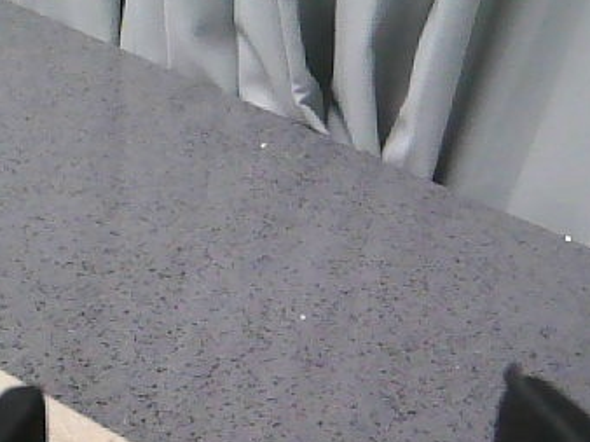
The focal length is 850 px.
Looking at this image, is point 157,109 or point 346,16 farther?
point 157,109

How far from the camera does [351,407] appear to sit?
40.9 cm

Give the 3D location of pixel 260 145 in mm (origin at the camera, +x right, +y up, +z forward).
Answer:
(-24, 53, 604)

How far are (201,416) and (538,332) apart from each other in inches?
7.94

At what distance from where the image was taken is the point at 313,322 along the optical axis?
1.500 feet

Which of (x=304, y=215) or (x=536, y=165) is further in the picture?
(x=536, y=165)

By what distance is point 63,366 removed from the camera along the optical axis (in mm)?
402

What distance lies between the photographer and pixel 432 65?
0.556 metres

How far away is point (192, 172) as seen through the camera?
0.562m

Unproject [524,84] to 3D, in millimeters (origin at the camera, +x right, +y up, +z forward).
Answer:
(150, 89, 562)

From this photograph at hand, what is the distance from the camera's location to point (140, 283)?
0.460 metres

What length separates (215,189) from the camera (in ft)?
1.798

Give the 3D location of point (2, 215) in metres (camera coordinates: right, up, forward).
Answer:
(-0.168, 0.003, 0.490)

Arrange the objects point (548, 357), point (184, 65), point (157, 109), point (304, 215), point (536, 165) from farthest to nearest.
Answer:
point (184, 65) → point (157, 109) → point (536, 165) → point (304, 215) → point (548, 357)

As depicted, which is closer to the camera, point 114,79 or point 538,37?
point 538,37

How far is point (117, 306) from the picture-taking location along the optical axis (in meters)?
0.441

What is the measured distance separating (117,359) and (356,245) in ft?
0.569

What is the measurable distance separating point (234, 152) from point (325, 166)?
0.209 ft

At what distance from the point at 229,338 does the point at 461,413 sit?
0.395 ft

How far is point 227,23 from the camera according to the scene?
652 mm

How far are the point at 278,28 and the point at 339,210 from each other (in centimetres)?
14.5

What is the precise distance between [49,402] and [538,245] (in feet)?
1.081

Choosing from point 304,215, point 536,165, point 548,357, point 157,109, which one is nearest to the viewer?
point 548,357
